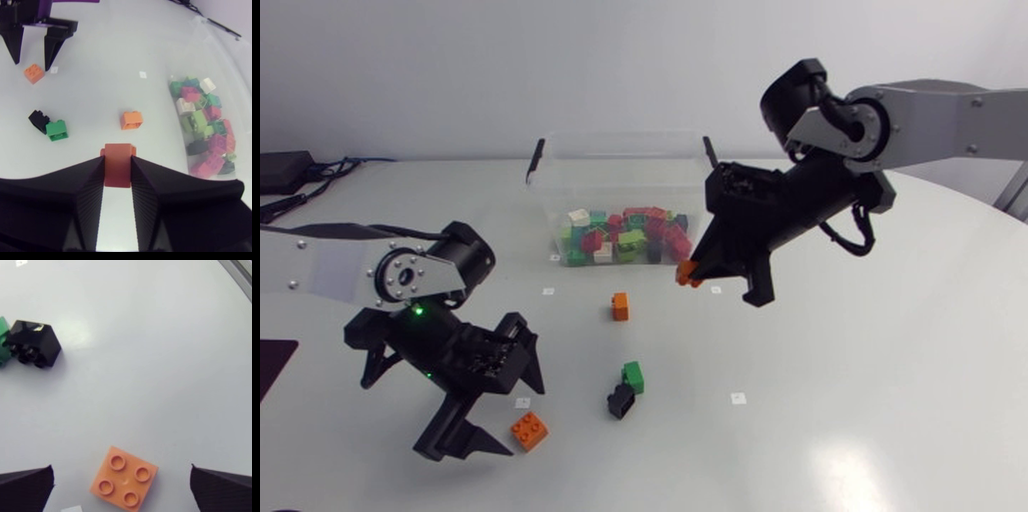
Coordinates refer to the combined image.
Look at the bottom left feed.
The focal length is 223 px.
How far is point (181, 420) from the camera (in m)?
0.154
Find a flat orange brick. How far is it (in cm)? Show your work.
Position in the image: (125, 481)
Edge pixels: (100, 468), (147, 491)
Span in the image = √((147 - 100)² + (491 - 468)²) = 52 px
Actual span ≈ 3.1 cm
Distance = focal length × actual span / span in the image = 223 × 3.1 / 52 = 13.3 cm
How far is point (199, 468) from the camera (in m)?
0.098
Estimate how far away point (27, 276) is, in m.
0.196
